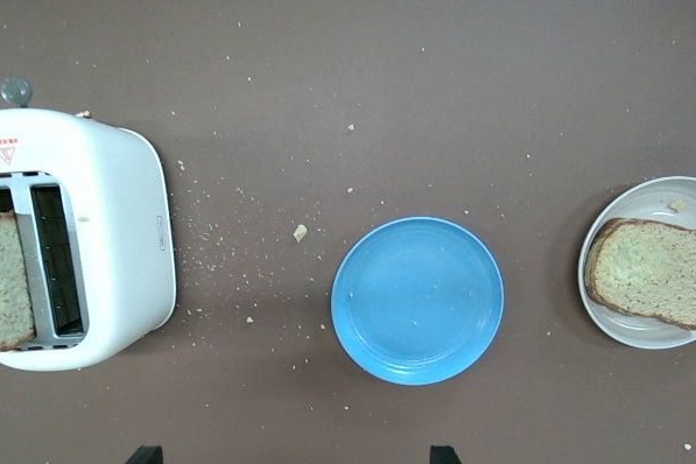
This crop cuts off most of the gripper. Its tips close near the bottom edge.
I'm trying to aim at the blue plate seen at (417, 297) — tell me the sideways and up/down shift. No need to be exact.
right by 12 cm, then up by 1 cm
For the next grasp on the toaster seen at (81, 180), shift left or shift right?
left
How far forward until the jaws are level with the toaster seen at (81, 180)? No need to be exact.
21 cm
